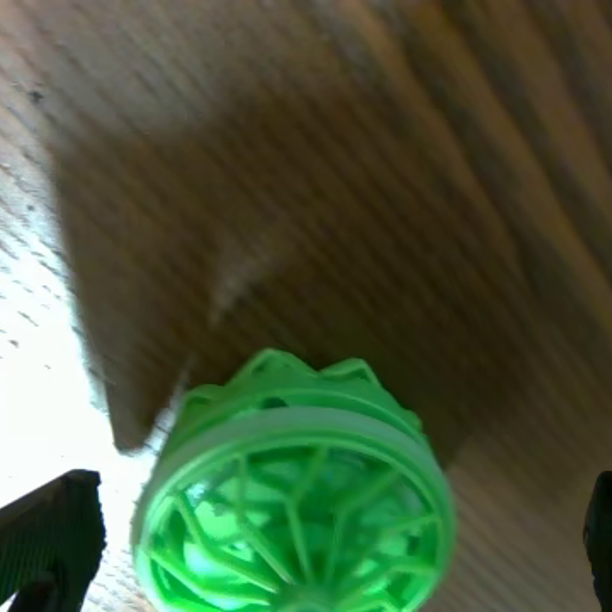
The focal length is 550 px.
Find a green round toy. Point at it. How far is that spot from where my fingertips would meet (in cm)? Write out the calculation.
Where the fingertips would meet: pixel (331, 502), depth ≈ 9.5 cm
Green round toy: pixel (293, 521), depth ≈ 8.3 cm
Forward = object depth - fingertip depth = 8.3 - 9.5 = -1.2 cm
Right of the fingertips ≈ -0.6 cm
Down from the fingertips ≈ -0.1 cm
Distance = √(forward² + right² + down²) = √((-1.2)² + (-0.6)² + (-0.1)²) = 1.3 cm
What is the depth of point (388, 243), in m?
0.093
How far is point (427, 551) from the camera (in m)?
0.090
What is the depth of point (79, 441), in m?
0.103
